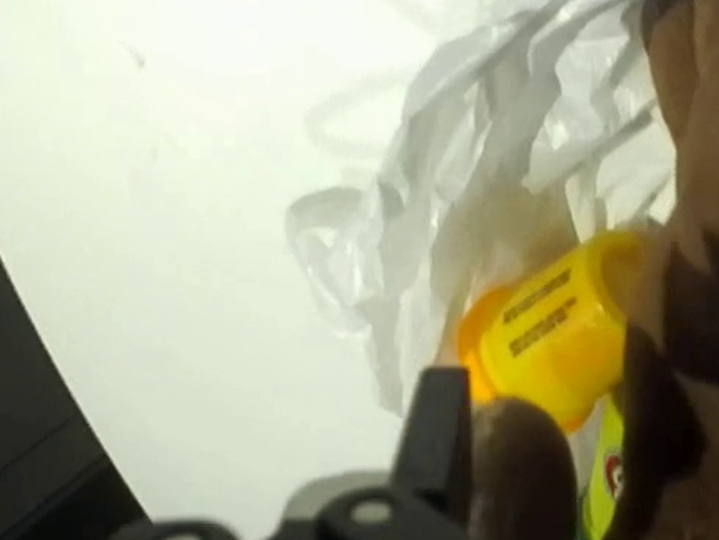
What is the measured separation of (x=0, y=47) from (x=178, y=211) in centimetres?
10.7

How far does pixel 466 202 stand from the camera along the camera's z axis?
0.302 metres

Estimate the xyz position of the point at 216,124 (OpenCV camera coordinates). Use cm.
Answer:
(-5.3, -5.6, 43.1)

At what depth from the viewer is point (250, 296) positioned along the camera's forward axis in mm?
488

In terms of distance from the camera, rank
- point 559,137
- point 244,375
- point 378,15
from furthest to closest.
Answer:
point 244,375, point 378,15, point 559,137

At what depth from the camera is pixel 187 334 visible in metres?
0.549

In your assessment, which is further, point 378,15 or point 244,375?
point 244,375

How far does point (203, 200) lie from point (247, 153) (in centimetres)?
4.8

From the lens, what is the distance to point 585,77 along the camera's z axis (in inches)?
10.82

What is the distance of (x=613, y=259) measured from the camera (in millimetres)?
287

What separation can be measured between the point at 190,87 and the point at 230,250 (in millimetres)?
80

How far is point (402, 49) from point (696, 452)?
0.209 meters

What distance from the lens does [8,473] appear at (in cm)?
200.6

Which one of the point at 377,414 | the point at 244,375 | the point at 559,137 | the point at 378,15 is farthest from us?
the point at 244,375

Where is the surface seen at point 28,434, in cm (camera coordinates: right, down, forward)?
(-56.7, 28.9, 203.9)

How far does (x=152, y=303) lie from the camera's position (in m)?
0.554

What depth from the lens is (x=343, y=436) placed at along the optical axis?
1.640ft

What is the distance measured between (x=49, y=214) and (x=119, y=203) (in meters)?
0.070

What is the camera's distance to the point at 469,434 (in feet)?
0.486

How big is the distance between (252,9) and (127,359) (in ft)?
0.934

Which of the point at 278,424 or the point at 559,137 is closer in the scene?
the point at 559,137

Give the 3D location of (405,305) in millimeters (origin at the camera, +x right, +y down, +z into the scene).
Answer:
(14, 10, 323)
